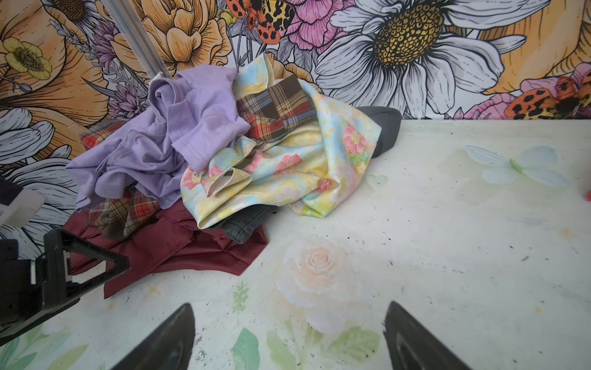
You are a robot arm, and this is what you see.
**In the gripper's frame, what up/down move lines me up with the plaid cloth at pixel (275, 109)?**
The TCP, moving up or down in the end effector's frame to center on the plaid cloth at pixel (275, 109), needs to go 49 mm up.

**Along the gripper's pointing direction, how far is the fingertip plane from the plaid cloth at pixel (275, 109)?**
About 321 mm along the axis.

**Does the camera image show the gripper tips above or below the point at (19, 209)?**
The gripper tips appear below the point at (19, 209) in the camera image.

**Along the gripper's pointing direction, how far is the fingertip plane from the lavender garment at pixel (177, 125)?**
About 274 mm along the axis.

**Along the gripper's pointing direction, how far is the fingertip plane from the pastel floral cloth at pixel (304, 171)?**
About 237 mm along the axis.

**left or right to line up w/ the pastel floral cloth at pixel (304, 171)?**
Going by the photo, right.

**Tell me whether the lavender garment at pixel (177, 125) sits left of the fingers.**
yep

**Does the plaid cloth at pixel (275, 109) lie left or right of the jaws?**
Hmm, left.

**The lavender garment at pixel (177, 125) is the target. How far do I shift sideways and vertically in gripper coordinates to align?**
The gripper should go 172 mm left and 33 mm up.

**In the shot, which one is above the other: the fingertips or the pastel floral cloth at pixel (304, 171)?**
In the shot, the pastel floral cloth at pixel (304, 171) is above the fingertips.

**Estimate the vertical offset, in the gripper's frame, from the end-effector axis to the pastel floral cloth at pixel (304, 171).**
The gripper should go 26 mm down.

